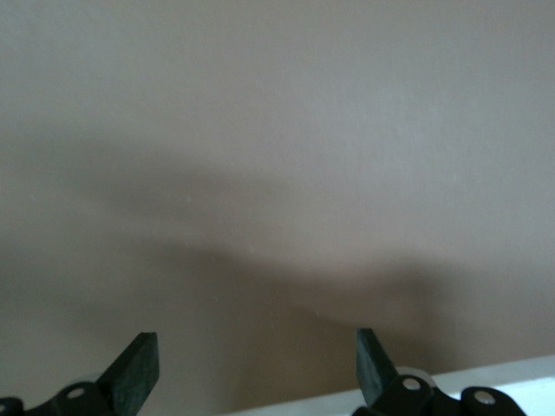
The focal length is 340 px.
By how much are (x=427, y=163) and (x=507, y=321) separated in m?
0.158

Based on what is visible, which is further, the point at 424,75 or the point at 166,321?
the point at 166,321

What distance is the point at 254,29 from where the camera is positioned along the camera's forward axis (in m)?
0.237

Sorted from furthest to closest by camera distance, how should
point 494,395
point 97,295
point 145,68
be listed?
point 97,295 > point 145,68 > point 494,395

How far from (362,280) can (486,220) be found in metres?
0.111

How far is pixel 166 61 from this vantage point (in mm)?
240

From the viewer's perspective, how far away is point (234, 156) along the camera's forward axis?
255 mm

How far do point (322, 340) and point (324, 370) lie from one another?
3.0 centimetres

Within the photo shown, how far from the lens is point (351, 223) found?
267 mm

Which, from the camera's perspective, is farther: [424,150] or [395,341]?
[395,341]

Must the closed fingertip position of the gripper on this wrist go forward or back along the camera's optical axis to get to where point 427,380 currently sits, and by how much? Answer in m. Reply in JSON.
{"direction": "back", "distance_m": 0.056}

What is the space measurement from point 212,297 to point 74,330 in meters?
0.122

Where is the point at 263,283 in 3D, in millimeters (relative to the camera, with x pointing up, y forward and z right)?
(-59, 276, -14)

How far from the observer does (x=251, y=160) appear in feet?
0.838

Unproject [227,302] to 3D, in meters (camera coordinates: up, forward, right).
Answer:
(-0.076, 0.279, -0.044)

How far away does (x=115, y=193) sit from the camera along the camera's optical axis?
0.258 metres

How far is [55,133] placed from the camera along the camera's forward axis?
0.248m

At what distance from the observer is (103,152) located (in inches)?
9.91

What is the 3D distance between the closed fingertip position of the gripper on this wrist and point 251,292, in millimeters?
114

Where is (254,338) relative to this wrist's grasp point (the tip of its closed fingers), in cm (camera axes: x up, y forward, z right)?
(-4.6, 12.2, -1.2)

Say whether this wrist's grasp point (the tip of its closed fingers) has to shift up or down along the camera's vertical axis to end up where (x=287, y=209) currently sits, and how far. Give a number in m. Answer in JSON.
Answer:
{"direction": "up", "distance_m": 0.064}

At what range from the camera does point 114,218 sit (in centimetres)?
26.2

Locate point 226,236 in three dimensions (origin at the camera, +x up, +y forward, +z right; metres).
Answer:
(-0.019, 0.267, -0.042)

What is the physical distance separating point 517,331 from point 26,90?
437mm

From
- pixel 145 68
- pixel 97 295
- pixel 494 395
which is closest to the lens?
pixel 494 395

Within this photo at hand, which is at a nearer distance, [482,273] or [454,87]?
[454,87]

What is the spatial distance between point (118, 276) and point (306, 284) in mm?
154
